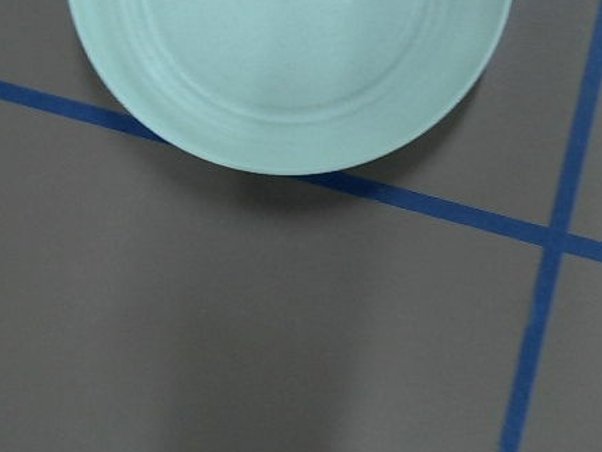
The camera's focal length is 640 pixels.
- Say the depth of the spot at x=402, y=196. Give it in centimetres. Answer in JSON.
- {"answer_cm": 34.5}
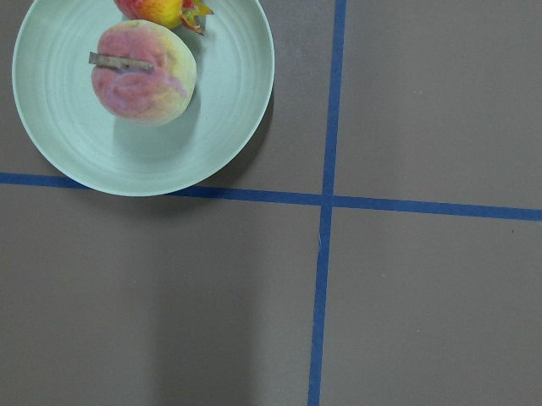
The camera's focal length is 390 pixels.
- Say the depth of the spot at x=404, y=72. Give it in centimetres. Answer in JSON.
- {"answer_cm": 36.5}
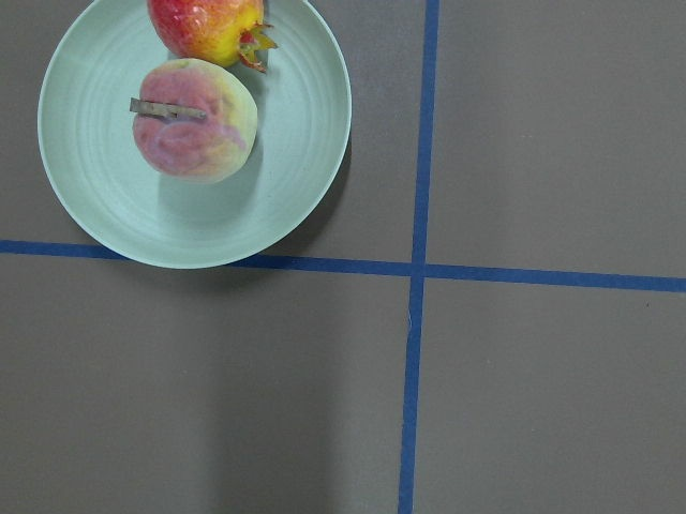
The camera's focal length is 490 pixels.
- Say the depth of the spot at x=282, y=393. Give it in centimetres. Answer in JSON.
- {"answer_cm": 36.9}
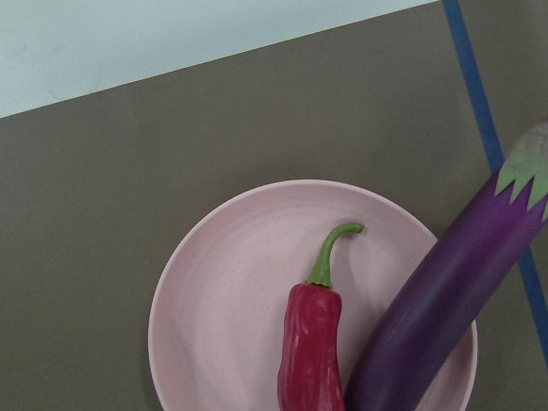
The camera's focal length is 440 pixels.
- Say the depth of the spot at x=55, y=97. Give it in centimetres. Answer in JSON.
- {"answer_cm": 37.3}
